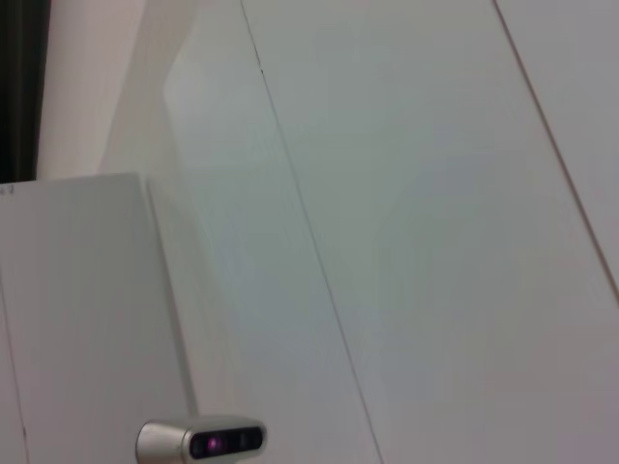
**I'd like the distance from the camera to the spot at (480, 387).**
About 56.6 centimeters.

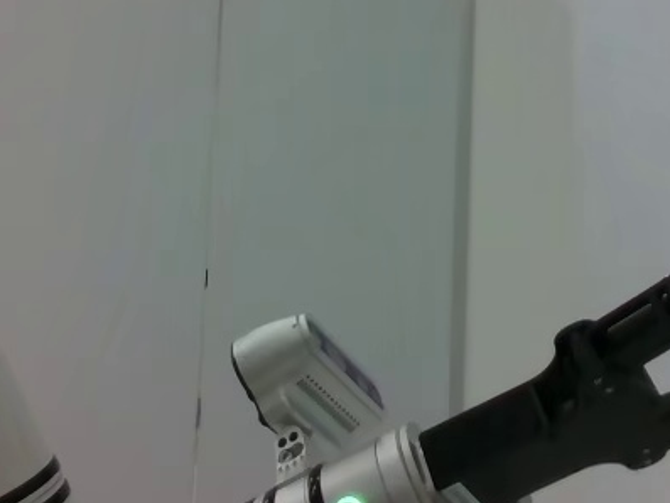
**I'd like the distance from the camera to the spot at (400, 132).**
About 141.0 centimeters.

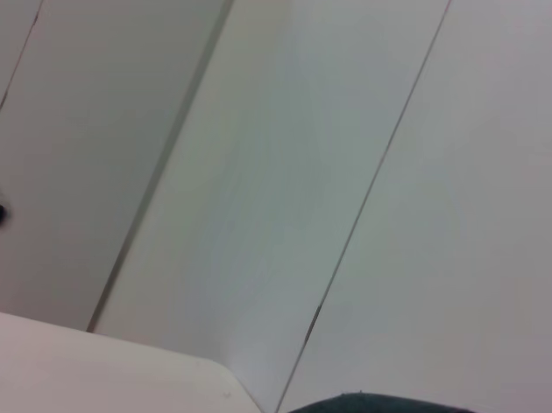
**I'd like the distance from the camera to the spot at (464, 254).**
About 47.7 centimeters.

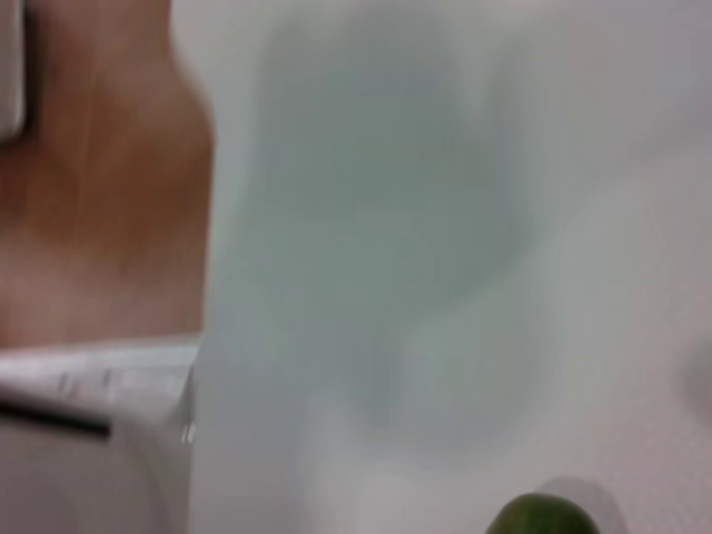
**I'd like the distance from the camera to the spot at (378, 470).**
About 24.0 centimeters.

